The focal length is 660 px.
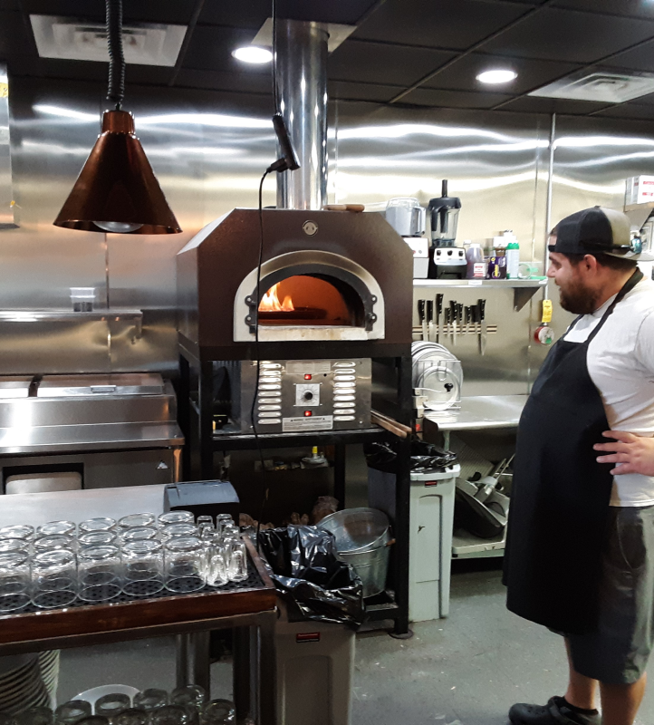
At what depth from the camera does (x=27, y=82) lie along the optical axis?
3.41 metres

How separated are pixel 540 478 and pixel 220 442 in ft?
4.01

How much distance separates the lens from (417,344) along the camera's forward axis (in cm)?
375

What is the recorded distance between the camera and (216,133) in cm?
373

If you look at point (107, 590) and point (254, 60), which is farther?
point (254, 60)

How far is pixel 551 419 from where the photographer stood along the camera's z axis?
2098 millimetres

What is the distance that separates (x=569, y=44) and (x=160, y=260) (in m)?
2.31

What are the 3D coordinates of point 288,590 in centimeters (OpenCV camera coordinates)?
(-12, 71, 206)

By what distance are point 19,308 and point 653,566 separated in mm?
3185

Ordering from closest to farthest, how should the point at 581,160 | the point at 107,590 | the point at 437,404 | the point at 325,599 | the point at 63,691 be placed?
the point at 107,590, the point at 325,599, the point at 63,691, the point at 437,404, the point at 581,160

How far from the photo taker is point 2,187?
10.6 ft

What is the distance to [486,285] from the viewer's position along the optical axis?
3727mm

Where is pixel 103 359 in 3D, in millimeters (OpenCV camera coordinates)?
(-1237, -18, 3648)

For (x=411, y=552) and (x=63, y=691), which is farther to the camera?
(x=411, y=552)

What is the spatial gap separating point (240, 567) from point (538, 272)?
3.36 meters

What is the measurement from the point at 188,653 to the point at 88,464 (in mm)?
1337

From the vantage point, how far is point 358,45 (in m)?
2.96

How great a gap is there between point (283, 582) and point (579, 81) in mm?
2967

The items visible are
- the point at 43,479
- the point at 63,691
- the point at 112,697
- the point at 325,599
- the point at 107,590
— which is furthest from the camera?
the point at 43,479

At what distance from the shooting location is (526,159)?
423 centimetres

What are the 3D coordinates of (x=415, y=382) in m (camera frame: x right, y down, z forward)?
(0.47, 0.11, 3.54)

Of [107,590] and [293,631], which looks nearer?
[107,590]

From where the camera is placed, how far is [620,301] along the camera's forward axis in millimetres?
1999
